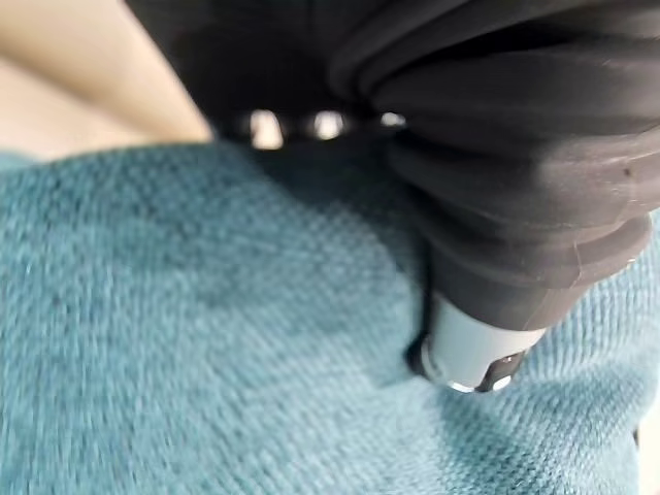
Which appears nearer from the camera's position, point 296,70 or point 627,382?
point 296,70

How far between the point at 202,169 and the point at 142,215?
16mm

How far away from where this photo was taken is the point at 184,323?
0.239 ft

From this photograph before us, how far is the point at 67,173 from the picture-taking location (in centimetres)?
6.9

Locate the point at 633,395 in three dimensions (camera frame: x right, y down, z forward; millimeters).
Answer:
(91, 40, 98)

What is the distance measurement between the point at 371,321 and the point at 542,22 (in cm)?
6.3

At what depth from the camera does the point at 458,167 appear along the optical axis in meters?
0.055

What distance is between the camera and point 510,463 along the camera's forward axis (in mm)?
96

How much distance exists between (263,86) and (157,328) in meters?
0.060

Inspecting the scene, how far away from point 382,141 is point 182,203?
0.049 m

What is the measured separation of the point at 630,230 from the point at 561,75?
0.036 m

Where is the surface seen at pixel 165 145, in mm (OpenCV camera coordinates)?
(-38, -27, 72)

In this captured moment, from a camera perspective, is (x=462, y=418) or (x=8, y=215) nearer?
(x=8, y=215)

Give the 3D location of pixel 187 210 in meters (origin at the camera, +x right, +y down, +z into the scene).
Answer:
(-0.034, -0.012, 0.072)

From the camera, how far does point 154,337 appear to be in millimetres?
72

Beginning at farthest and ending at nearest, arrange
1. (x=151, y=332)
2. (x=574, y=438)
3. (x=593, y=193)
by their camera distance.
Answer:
(x=574, y=438) > (x=151, y=332) > (x=593, y=193)

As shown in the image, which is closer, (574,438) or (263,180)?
(263,180)

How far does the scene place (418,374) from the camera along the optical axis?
0.299 ft

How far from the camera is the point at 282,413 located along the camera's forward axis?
0.257 ft

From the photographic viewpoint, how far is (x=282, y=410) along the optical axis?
7.8cm

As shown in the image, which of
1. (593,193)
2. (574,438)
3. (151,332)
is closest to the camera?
(593,193)

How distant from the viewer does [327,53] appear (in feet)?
0.199

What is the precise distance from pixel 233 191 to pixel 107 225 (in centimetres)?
2.7
